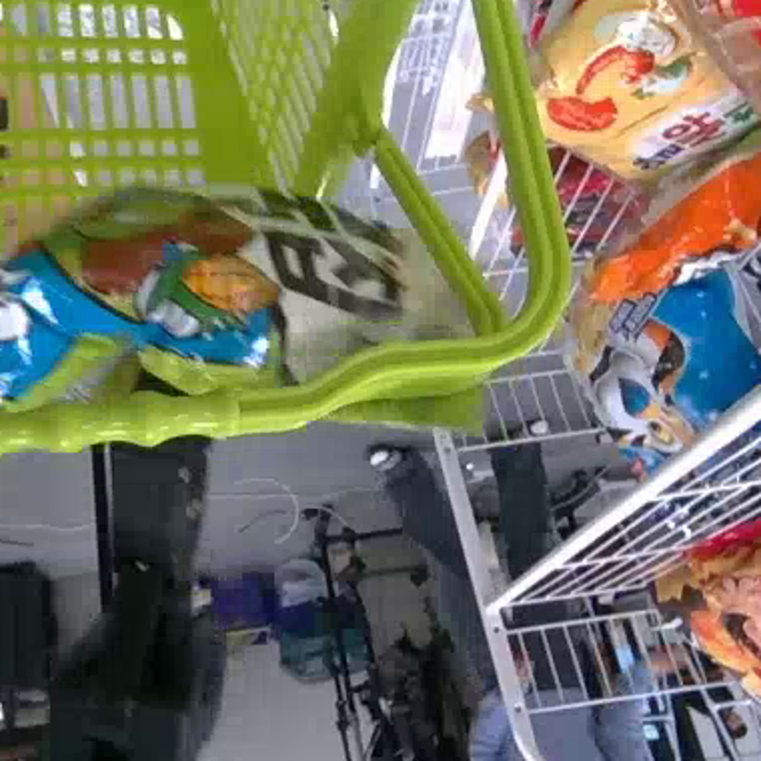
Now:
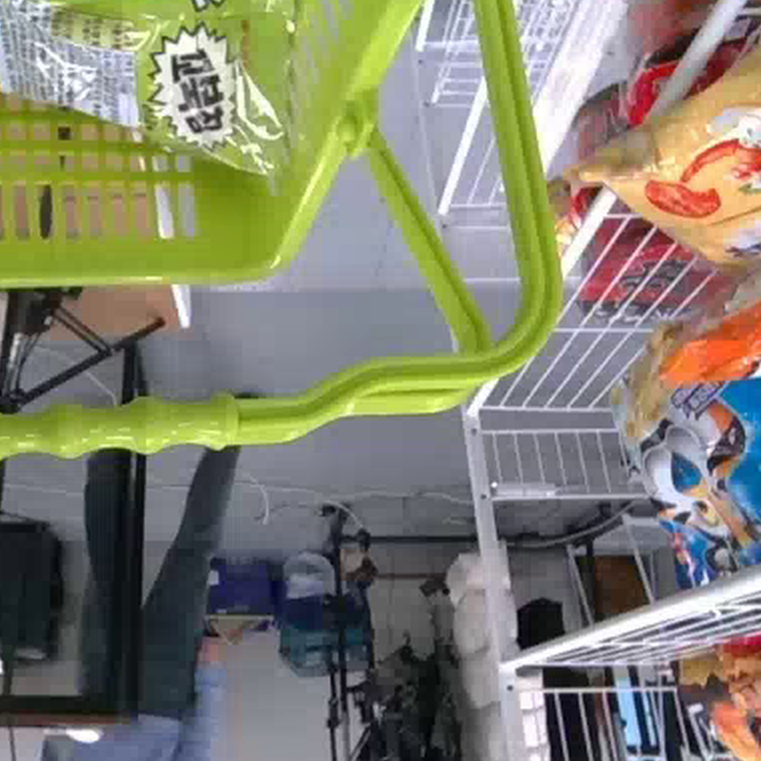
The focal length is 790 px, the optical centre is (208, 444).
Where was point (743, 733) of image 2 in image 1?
[722, 636]
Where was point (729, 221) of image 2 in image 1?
[629, 130]
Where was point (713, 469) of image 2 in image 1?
[659, 386]
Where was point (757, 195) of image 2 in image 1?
[650, 98]
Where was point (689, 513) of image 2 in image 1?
[645, 436]
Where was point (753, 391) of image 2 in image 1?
[683, 303]
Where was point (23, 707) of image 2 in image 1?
[24, 739]
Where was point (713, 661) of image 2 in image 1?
[685, 572]
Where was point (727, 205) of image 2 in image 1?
[624, 113]
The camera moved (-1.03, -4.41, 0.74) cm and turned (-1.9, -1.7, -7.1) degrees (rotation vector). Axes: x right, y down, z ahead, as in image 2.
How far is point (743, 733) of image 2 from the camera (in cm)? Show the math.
Same point in image 1: (722, 636)
Lens distortion: too large to triangulate
Depth by eye ≈ 62.3 cm
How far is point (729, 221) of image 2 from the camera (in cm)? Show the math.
Same point in image 1: (629, 130)
Lens distortion: too large to triangulate
Depth by eye ≈ 46.4 cm
